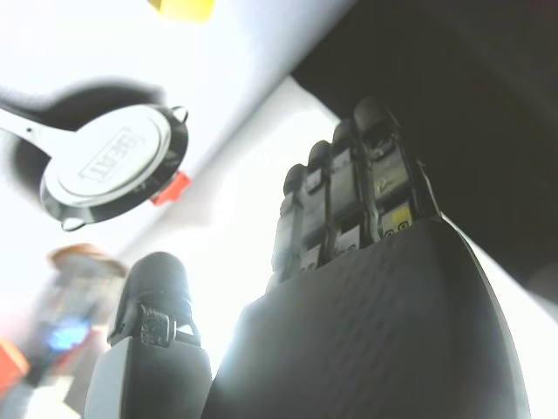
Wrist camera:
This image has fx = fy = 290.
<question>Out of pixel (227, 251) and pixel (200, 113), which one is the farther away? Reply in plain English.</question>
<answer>Between pixel (227, 251) and pixel (200, 113), the one lying at greater depth is pixel (227, 251).</answer>
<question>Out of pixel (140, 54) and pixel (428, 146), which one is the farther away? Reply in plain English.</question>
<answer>Between pixel (140, 54) and pixel (428, 146), the one lying at greater depth is pixel (428, 146).</answer>
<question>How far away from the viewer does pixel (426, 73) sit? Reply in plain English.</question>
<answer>Pixel (426, 73) is at a depth of 546 millimeters.</answer>
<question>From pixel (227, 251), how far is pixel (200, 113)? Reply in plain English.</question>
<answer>As the crow flies, pixel (227, 251) to pixel (200, 113) is 226 millimeters.</answer>
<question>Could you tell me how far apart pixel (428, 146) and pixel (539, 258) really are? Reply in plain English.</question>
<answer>The vector from pixel (428, 146) to pixel (539, 258) has a length of 298 millimeters.</answer>
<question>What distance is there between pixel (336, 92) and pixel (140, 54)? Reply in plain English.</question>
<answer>The vector from pixel (336, 92) to pixel (140, 54) has a length of 410 millimeters.</answer>
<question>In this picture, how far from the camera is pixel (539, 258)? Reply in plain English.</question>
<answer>Pixel (539, 258) appears at a camera distance of 538 millimeters.</answer>
